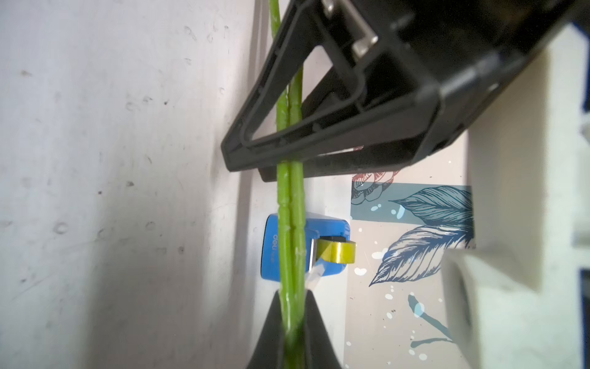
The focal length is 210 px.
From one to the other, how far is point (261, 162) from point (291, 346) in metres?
0.065

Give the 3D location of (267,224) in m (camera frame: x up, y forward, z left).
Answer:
(-0.034, 0.179, 0.022)

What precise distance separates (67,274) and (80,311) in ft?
0.049

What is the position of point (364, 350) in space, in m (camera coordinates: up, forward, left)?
(-0.368, 0.482, -0.167)

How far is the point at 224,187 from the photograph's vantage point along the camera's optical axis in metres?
0.137

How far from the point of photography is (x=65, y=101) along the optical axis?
7.1 centimetres

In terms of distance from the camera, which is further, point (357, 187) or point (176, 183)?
point (357, 187)

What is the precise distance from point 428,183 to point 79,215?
528 mm

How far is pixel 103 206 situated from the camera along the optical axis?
0.267 ft

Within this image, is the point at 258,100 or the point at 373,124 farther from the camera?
the point at 258,100

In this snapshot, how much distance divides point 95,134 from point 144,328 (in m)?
0.084

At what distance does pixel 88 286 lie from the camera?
0.079 meters

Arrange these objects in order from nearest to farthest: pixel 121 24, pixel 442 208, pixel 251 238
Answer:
pixel 121 24
pixel 251 238
pixel 442 208

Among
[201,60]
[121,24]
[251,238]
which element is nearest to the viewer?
[121,24]

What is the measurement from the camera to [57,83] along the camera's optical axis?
69 millimetres

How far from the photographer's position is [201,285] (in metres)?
0.124

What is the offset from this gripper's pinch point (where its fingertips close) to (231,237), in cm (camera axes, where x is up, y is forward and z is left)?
(1.4, 4.9, 4.4)

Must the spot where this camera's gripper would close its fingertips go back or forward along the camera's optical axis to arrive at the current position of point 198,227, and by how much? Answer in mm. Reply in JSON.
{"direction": "forward", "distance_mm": 26}

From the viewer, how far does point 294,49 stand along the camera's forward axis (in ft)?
0.281

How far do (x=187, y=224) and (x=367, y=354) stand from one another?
55.8 cm

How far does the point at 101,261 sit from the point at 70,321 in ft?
0.064

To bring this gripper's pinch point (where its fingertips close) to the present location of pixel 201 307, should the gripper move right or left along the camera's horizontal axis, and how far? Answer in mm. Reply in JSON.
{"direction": "left", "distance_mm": 56}

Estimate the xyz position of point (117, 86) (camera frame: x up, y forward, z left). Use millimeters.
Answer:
(36, 84, 71)

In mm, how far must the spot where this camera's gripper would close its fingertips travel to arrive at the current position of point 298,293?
25

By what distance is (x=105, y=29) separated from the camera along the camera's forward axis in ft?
0.260

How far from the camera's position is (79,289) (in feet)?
0.251

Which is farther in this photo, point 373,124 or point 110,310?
point 110,310
